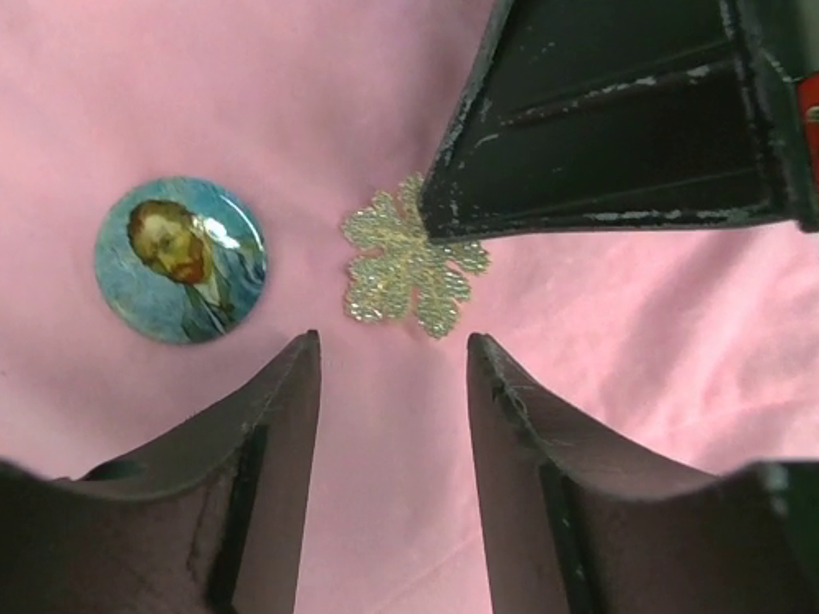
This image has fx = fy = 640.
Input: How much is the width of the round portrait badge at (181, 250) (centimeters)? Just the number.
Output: 4.3
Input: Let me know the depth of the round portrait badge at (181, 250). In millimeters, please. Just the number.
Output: 164
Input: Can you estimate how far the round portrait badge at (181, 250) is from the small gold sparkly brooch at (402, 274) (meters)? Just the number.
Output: 0.057
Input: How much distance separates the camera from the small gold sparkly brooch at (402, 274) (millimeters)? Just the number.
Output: 169
